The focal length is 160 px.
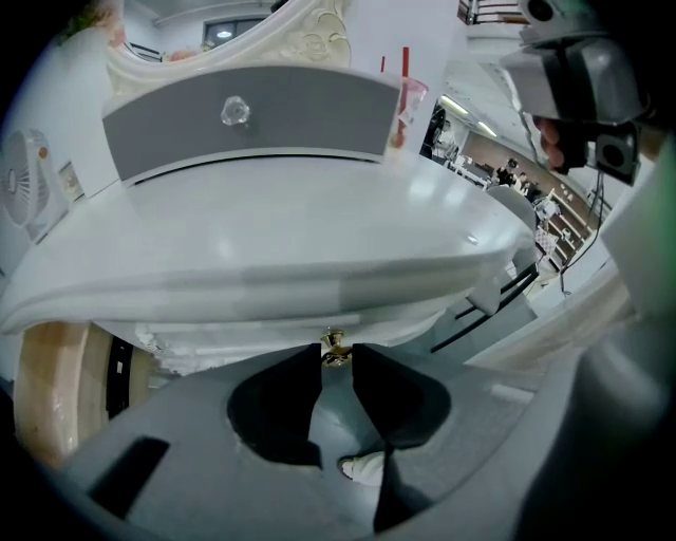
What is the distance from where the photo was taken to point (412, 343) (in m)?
0.768

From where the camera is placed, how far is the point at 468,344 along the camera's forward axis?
2.581ft

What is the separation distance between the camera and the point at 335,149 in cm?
11.3

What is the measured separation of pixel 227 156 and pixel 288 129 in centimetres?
5.0

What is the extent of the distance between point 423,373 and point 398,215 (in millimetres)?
79

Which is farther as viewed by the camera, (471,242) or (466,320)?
(466,320)

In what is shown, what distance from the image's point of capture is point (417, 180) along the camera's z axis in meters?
0.119

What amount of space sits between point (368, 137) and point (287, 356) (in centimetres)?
16.6

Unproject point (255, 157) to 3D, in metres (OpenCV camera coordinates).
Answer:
(-0.065, -0.085, 0.102)

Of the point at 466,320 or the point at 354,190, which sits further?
the point at 466,320

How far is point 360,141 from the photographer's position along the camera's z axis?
11.1 centimetres

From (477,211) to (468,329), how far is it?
2.589 feet

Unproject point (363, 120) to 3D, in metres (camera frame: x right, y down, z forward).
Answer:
(0.020, -0.115, 0.098)

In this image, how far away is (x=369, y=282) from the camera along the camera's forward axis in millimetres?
49

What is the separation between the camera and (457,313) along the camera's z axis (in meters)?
0.927

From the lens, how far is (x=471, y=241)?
8.1 cm

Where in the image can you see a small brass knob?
[335, 344]

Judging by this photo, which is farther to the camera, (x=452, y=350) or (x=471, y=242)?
(x=452, y=350)
